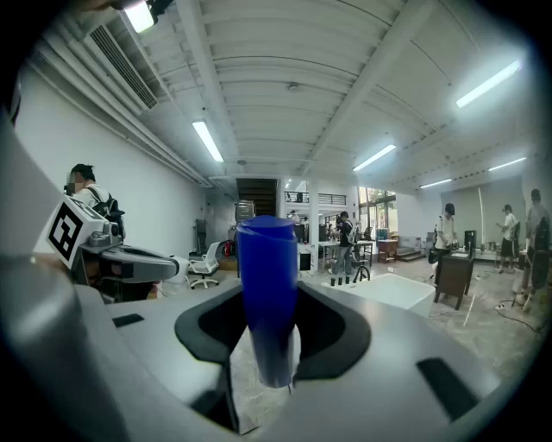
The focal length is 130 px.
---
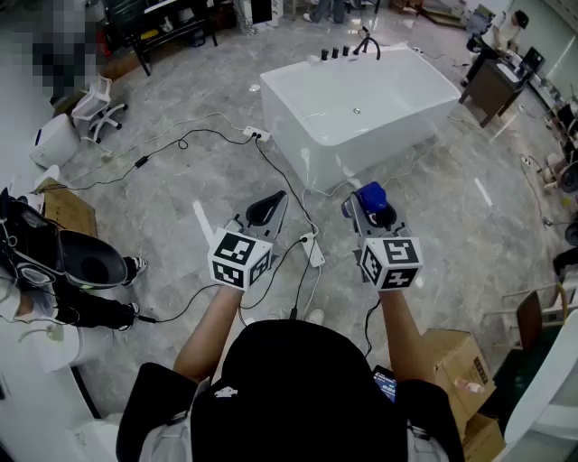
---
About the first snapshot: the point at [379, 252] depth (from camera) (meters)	3.9
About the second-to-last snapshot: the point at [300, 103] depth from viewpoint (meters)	1.5
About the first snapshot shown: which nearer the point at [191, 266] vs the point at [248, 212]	point at [191, 266]
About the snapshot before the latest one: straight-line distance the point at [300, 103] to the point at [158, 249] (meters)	3.7
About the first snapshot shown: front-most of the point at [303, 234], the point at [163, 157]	point at [163, 157]
